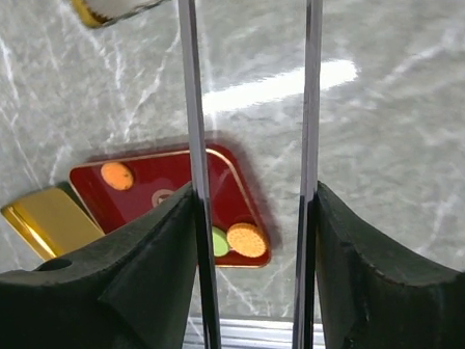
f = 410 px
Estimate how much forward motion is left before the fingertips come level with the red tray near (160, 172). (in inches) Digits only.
7.4
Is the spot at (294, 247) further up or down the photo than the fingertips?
down
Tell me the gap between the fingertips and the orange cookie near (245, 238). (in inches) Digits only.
13.0
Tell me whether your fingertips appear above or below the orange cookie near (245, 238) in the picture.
above
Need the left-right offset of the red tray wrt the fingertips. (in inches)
left by 4.8
